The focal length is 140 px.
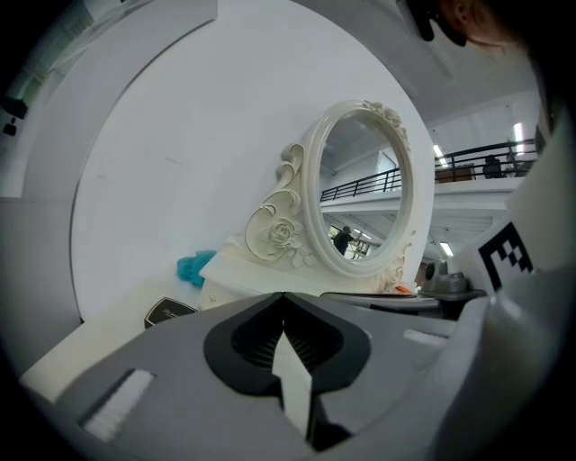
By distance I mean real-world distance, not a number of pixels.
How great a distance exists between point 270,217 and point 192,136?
32.1cm

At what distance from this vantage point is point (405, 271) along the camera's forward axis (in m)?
0.489

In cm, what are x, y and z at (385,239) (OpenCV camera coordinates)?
(40.4, 4.0, 46.9)

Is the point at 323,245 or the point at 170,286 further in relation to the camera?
the point at 323,245

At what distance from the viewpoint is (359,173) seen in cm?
42.5

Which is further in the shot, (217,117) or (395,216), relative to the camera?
(395,216)

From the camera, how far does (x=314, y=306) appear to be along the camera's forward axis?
8.3cm

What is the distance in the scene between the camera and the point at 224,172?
12.75 inches

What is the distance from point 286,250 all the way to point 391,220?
0.469 m

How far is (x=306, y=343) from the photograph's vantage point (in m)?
0.078

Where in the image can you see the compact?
[168, 311]

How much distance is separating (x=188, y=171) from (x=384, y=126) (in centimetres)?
72.3

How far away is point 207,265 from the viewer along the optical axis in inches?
8.25

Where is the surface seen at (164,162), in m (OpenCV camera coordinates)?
(-0.328, -0.185, 0.277)

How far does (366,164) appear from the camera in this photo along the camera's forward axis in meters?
0.430

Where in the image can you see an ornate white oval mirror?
(360,193)

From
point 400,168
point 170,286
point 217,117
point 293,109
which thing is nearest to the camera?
point 170,286

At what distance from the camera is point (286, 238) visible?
31.7 cm

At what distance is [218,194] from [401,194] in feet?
2.322
